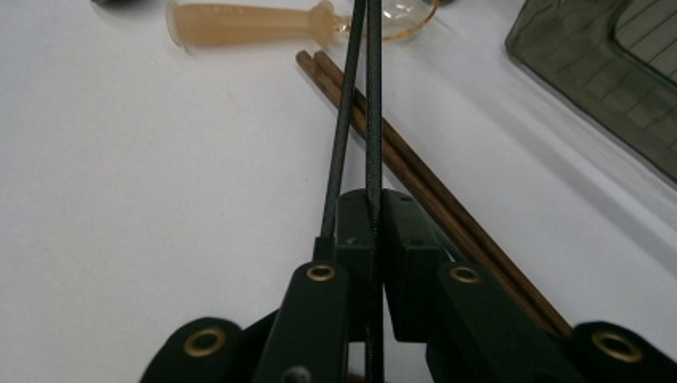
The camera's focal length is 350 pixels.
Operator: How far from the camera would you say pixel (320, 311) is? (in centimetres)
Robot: 5.8 cm
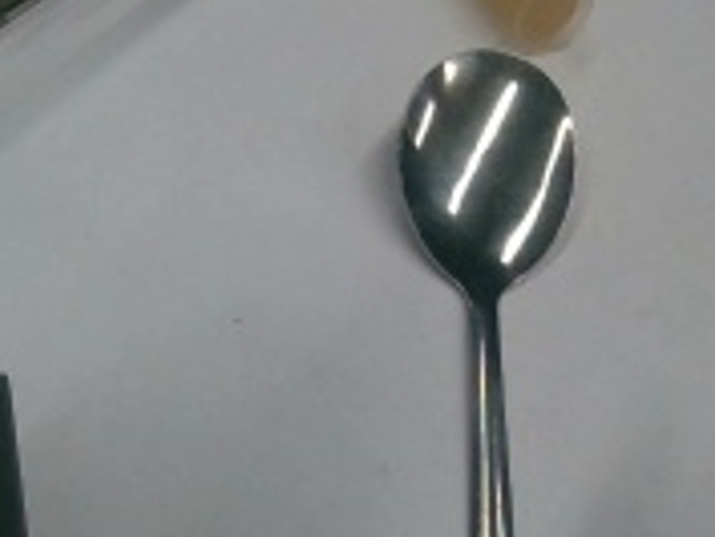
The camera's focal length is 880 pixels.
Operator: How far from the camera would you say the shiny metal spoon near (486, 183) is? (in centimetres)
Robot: 17.6 cm
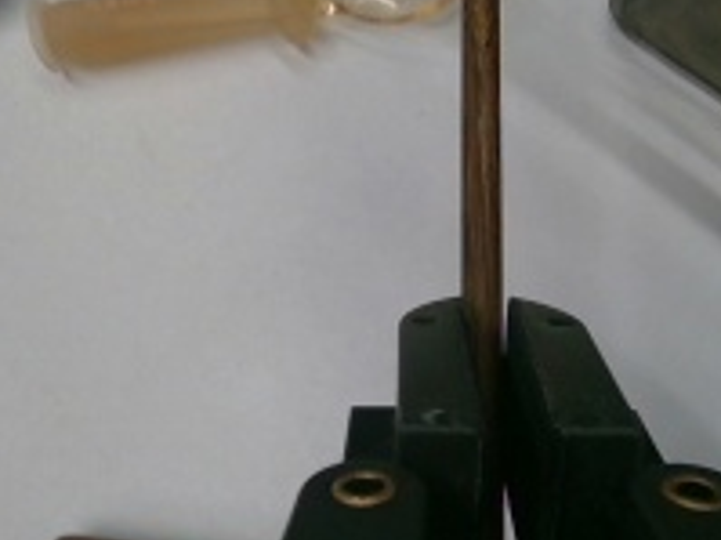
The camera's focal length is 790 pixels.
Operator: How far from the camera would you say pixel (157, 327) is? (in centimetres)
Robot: 19.2 cm
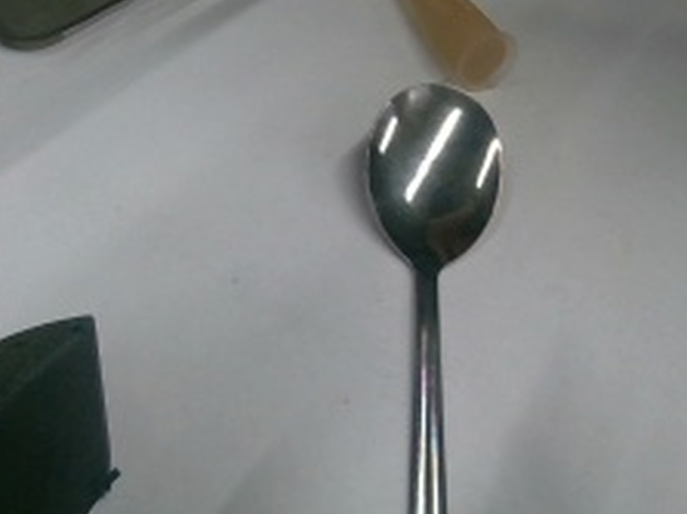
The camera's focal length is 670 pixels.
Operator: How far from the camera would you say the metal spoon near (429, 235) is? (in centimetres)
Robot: 16.8 cm
